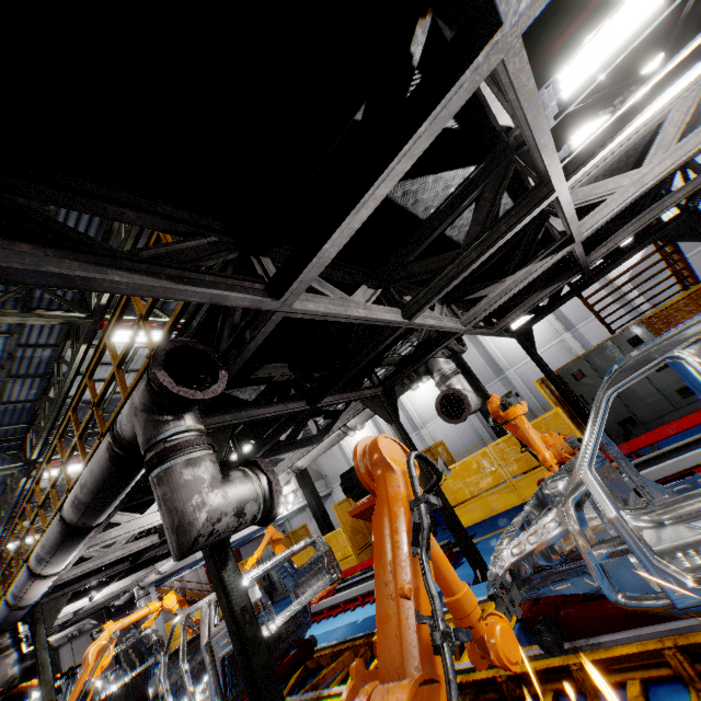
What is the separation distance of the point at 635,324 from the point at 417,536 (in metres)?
9.18

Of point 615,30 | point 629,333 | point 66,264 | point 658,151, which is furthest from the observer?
point 629,333

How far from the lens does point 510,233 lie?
353 cm

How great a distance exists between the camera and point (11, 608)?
6.14 metres

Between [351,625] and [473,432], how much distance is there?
20.5 metres

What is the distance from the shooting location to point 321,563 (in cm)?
629

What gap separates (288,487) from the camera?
123 feet

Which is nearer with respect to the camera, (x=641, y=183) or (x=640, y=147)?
(x=641, y=183)

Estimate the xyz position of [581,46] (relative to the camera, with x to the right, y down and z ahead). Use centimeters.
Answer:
(165, -217, 250)

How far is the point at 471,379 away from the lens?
401 inches

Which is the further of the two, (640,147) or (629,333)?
(629,333)

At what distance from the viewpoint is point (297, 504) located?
98.5 ft

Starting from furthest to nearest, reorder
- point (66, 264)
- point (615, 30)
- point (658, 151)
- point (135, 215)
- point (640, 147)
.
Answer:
point (640, 147) > point (658, 151) > point (615, 30) > point (135, 215) > point (66, 264)

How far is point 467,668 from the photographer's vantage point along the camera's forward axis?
3215mm

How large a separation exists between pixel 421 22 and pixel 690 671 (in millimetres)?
4202

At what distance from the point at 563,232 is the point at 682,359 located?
3301mm

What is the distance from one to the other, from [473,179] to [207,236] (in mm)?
2836

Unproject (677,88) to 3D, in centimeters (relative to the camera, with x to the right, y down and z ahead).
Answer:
(260, -208, 278)

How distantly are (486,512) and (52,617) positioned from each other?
402 inches

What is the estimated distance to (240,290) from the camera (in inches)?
93.4

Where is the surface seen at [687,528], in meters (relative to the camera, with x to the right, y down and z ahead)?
(3.06, 1.62, 3.19)

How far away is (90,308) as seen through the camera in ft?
26.1

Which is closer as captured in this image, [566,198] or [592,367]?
[566,198]
